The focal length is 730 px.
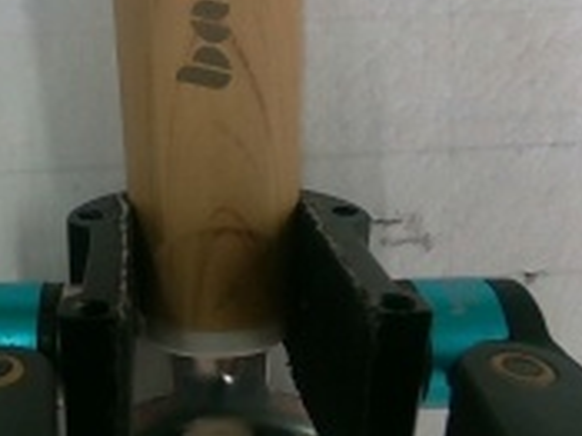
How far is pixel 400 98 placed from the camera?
0.115 m

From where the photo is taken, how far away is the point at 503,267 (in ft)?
0.399

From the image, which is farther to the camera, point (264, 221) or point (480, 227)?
point (480, 227)

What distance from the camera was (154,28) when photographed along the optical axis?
0.079 m

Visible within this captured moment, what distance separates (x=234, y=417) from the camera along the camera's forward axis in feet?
0.296

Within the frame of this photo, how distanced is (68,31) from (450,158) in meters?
0.061

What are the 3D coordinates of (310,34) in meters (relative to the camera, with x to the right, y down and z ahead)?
(0.002, -0.027, 0.110)

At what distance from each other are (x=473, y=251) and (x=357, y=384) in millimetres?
53

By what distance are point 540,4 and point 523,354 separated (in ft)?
0.210

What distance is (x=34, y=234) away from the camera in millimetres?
104

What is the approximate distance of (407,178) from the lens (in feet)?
0.382

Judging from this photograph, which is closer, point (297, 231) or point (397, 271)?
point (297, 231)

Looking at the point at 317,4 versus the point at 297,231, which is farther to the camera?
the point at 317,4

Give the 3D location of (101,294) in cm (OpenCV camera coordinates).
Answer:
(-1.8, 0.7, 6.8)

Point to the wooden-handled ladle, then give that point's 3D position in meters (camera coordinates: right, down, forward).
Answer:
(207, 41), at (-0.009, -0.019, 0.079)

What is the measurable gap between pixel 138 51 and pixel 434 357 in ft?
0.149

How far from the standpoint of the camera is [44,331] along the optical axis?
6.9cm

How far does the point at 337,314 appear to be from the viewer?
3.06 inches
